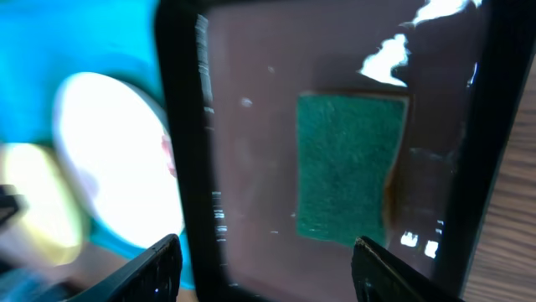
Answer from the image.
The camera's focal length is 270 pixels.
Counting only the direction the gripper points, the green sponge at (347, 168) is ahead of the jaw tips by 6.4 cm.
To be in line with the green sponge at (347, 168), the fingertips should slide 4.6 cm right.
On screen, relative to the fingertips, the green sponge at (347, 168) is higher.
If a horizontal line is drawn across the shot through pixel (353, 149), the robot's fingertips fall below it.
